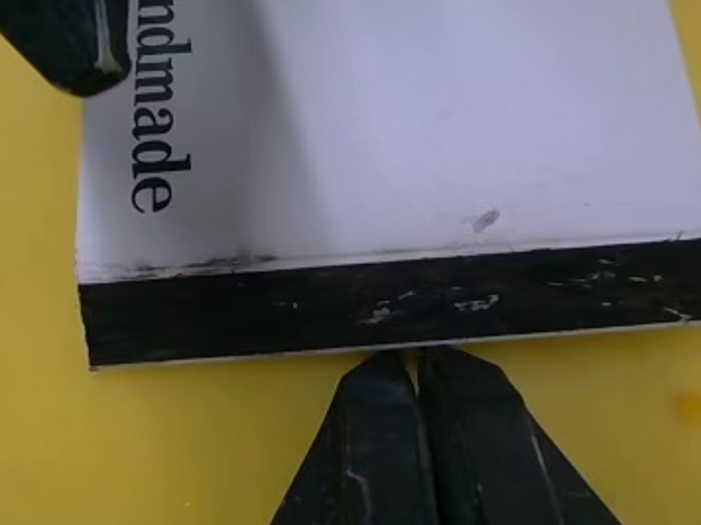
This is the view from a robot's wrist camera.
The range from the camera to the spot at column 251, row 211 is 9.9 centimetres.
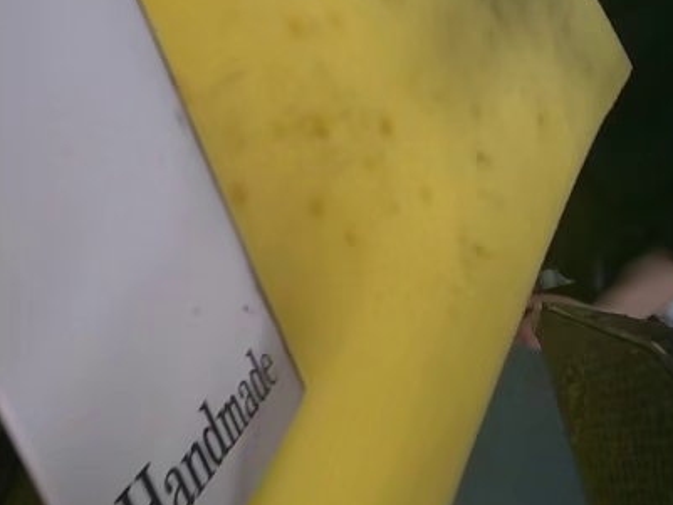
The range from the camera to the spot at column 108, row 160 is 8.0 centimetres.
